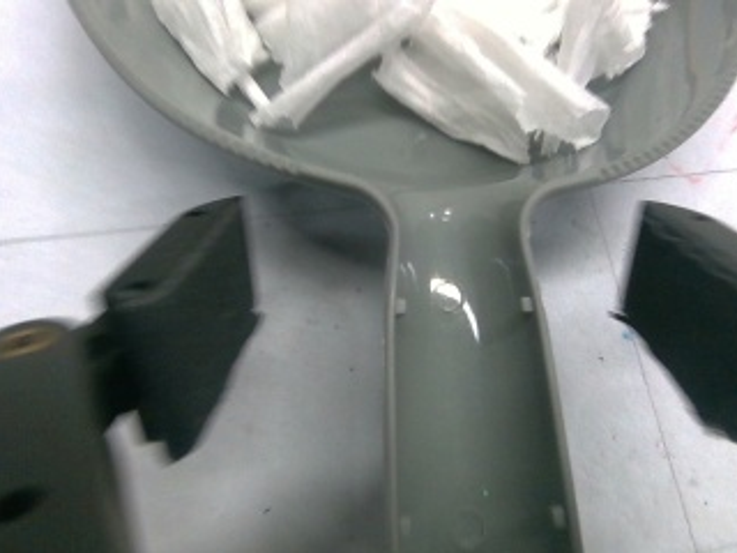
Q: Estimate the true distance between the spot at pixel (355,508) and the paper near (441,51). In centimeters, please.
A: 9.7
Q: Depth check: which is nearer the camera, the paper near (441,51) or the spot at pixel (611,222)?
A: paper near (441,51)
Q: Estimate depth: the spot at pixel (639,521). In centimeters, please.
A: 10.4
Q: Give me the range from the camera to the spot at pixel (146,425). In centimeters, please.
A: 6.7
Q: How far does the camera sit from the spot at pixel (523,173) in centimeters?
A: 10.4
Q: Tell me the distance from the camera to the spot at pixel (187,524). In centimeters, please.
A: 10.2
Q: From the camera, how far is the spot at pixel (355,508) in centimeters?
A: 10.4
